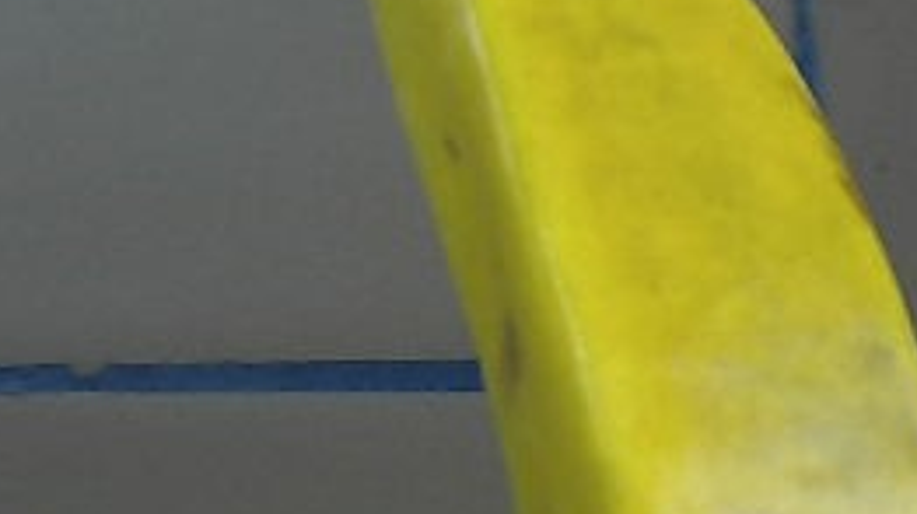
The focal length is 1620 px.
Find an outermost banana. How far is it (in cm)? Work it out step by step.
Position in the image: (705, 379)
Endpoints: (489, 389), (898, 292)
Span in pixels = sqrt((898 - 489)^2 + (389 - 292)^2) = 420 px
Real span ≈ 3.6 cm
Distance = focal length * real span / span in pixels = 1620 * 3.6 / 420 = 13.9 cm
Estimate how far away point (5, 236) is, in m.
0.59
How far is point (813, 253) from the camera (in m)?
0.14
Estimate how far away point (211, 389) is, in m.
0.54
